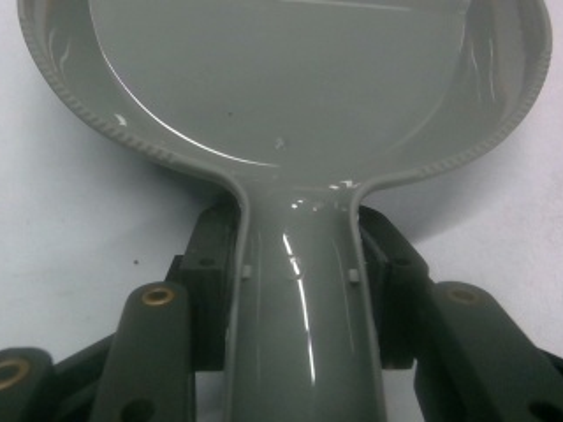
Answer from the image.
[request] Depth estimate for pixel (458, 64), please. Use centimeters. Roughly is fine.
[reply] 16 cm
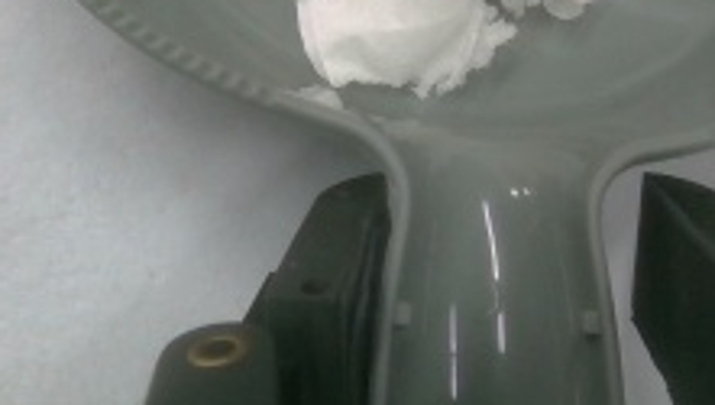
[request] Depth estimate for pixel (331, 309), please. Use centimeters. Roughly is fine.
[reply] 7 cm
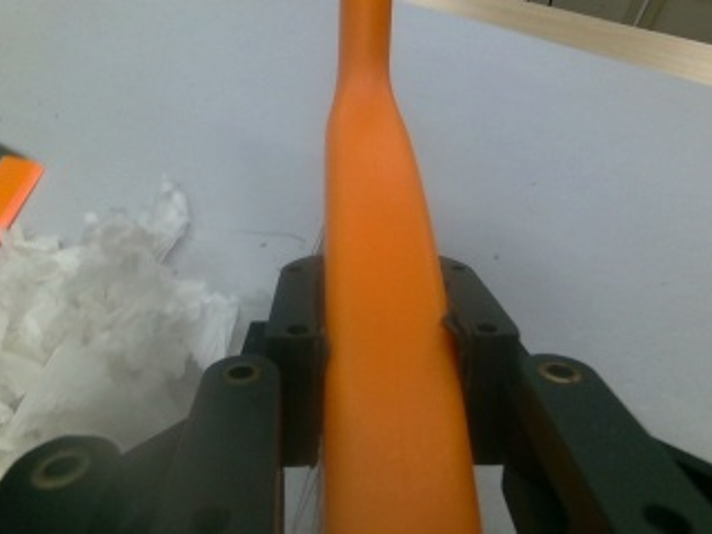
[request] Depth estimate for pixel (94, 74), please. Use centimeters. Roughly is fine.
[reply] 27 cm
